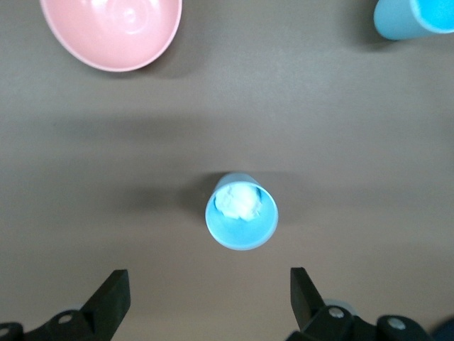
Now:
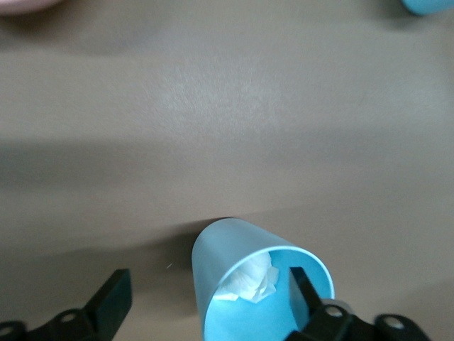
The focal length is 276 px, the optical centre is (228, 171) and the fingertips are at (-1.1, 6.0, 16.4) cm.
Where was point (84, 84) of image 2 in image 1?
[165, 93]
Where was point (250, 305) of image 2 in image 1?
[245, 222]
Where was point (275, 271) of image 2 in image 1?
[260, 205]
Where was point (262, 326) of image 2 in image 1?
[251, 235]
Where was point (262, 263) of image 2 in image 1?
[252, 198]
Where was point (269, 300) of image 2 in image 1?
[255, 222]
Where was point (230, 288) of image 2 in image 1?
[233, 208]
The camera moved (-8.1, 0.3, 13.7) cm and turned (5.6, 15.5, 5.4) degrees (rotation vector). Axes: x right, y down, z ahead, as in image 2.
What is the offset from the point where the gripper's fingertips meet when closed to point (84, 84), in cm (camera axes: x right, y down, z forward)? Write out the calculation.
In image 1: (165, 93)
Lens distortion: small
With the camera's turn undone = (165, 93) rotated by (-5.6, -15.5, -5.4) degrees = (75, 125)
Shift in y = 125 - 84 = 41 px
Pixels from centre = 125 - 171 = -46 px
Depth = (focal length * move down - pixels from centre * move ahead) / shift = (276 * 0.3 - (-46) * 13.7) / 41 = (82.8 - (-630.2)) / 41 = 713 / 41 = 17.4 cm
Right of the camera = (x - centre x) * depth / focal length = (84 - 228) * 17.4 / 276 = -9.1 cm
Down from the camera = (y - centre y) * depth / focal length = (84 - 171) * 17.4 / 276 = -5.5 cm
Offset = (right, down, depth) - fingertips = (-9.1, -5.5, 17.4) - (-1.1, 6.0, 16.4) = (-8.0, -11.5, 1.0) cm
Would closing now pinch that exact spot? no
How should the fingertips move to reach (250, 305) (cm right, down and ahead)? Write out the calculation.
In image 1: (245, 222)
Lens distortion: small
With the camera's turn undone = (245, 222) rotated by (-5.6, -15.5, -5.4) degrees = (175, 254)
Shift in x = 175 - 250 = -75 px
Pixels from centre = 175 - 228 = -53 px
Depth = (focal length * move right - pixels from centre * move ahead) / shift = (276 * (-8.1) - (-53) * 13.7) / (-75) = (-2235.6 - (-726.1)) / (-75) = -1509.5 / (-75) = 20.1 cm
Right of the camera = (x - centre x) * depth / focal length = (250 - 228) * 20.1 / 276 = 1.6 cm
Down from the camera = (y - centre y) * depth / focal length = (305 - 171) * 20.1 / 276 = 9.8 cm
Offset = (right, down, depth) - fingertips = (1.6, 9.8, 20.1) - (-1.1, 6.0, 16.4) = (2.7, 3.8, 3.7) cm
Would closing now pinch that exact spot? no
